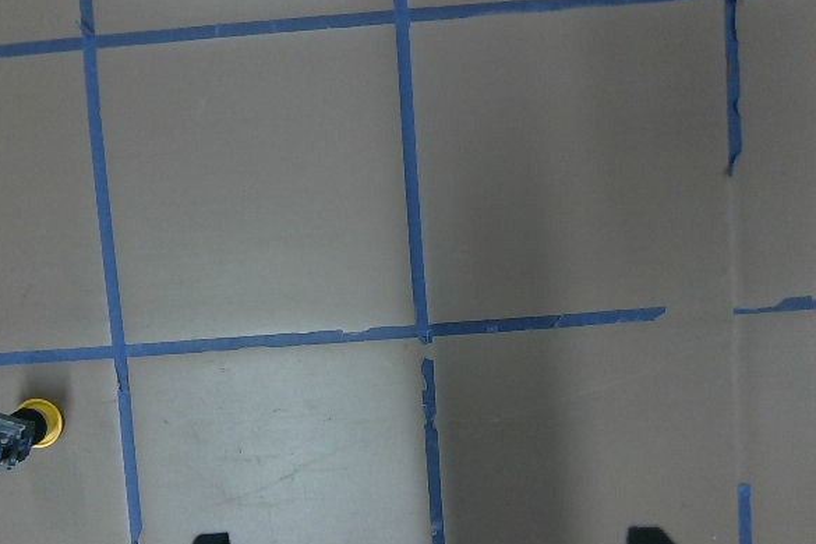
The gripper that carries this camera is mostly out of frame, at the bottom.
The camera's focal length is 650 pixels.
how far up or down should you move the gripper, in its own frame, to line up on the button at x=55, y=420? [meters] 0.069 m down
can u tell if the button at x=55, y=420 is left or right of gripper Left
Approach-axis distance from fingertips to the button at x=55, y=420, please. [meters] 0.343 m
